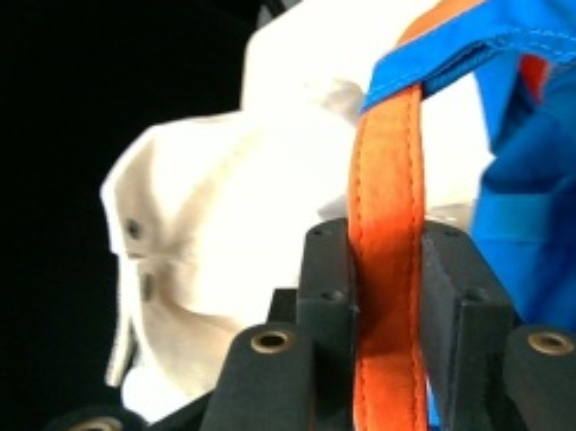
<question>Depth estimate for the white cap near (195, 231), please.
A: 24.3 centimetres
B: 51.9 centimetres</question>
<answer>A</answer>
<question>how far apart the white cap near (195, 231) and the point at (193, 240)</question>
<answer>0.4 centimetres</answer>
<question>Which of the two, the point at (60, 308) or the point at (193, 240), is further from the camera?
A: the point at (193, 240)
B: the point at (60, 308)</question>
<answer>B</answer>
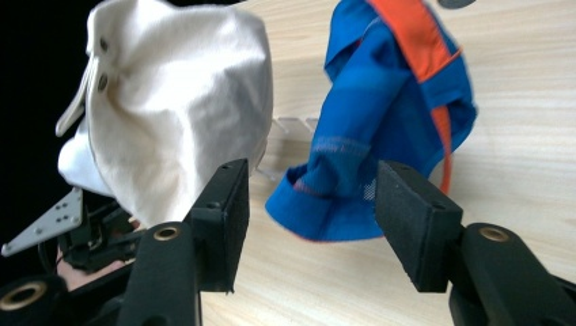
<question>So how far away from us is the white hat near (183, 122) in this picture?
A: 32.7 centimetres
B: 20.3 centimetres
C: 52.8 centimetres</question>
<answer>B</answer>
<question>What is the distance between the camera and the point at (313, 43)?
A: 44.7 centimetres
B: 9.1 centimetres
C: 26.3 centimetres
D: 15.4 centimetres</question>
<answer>A</answer>
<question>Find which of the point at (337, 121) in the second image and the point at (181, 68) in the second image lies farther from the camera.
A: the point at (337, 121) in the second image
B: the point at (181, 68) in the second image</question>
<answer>B</answer>
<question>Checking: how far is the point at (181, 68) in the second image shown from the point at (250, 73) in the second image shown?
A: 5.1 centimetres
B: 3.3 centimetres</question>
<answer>A</answer>
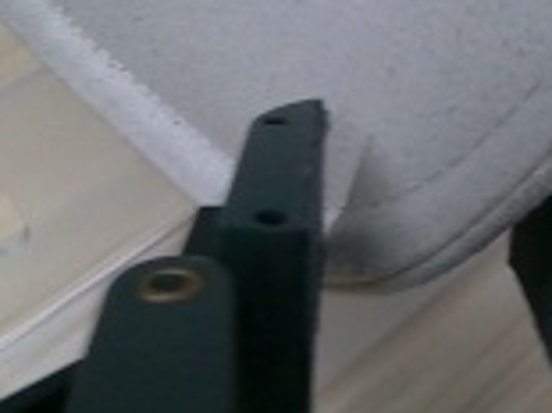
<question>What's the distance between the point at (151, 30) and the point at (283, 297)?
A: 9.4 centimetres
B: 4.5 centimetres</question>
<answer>A</answer>
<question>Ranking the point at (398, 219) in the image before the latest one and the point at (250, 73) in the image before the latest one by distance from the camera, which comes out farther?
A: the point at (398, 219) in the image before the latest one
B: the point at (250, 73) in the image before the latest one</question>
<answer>B</answer>
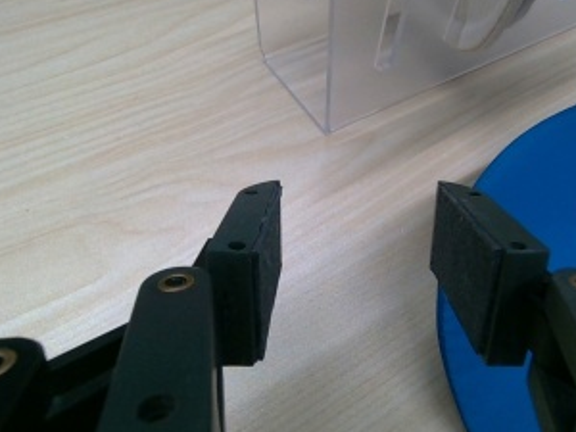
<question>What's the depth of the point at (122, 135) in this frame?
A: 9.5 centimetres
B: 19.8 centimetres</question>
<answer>B</answer>
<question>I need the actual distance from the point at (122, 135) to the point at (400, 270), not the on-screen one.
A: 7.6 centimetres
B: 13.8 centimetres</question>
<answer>B</answer>
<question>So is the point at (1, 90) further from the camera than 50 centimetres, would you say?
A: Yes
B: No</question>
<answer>B</answer>
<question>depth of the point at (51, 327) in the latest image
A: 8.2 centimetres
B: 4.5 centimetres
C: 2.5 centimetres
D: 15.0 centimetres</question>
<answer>D</answer>
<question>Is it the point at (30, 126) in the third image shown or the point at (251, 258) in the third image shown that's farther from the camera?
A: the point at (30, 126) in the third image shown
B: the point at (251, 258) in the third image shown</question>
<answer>A</answer>
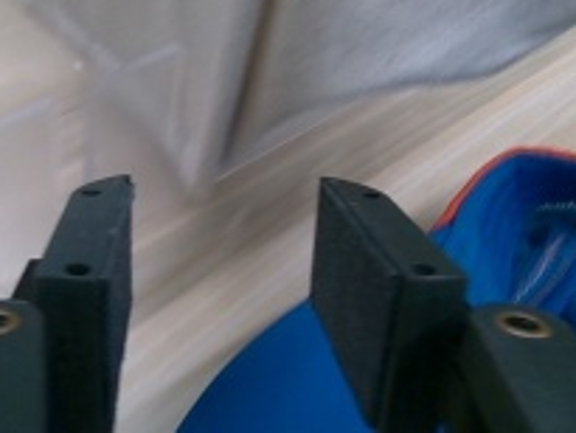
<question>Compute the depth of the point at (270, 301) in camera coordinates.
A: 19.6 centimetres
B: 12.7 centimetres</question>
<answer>A</answer>
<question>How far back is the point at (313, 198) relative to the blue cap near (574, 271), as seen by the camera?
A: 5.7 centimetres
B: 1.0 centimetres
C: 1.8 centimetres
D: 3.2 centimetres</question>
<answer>D</answer>
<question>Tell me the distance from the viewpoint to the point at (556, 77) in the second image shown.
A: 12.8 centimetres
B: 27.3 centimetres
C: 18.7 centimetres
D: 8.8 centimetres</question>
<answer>B</answer>
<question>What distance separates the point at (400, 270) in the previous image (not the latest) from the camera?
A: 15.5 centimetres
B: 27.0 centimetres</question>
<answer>A</answer>
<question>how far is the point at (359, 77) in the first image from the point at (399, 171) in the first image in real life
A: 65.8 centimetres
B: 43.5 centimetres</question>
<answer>B</answer>
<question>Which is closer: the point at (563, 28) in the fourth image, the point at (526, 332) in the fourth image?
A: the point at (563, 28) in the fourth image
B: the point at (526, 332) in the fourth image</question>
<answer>B</answer>
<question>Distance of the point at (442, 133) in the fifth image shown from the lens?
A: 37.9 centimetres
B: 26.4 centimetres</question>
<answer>B</answer>
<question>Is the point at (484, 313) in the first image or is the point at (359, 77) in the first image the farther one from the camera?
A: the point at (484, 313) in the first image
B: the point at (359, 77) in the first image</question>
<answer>B</answer>
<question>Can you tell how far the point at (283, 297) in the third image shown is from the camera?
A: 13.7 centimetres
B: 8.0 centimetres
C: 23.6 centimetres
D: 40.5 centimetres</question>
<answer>B</answer>
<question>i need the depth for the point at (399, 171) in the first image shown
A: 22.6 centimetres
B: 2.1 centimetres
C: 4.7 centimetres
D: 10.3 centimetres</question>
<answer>D</answer>
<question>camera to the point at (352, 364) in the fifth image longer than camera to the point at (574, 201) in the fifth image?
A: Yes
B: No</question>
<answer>B</answer>
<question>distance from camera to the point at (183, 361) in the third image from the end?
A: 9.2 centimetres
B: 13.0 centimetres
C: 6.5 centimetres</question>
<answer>C</answer>
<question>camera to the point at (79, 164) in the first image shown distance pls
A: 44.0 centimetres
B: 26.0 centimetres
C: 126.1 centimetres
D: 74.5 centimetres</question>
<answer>C</answer>
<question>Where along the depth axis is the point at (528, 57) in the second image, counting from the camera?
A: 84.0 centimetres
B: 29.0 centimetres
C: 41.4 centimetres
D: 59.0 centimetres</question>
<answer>B</answer>
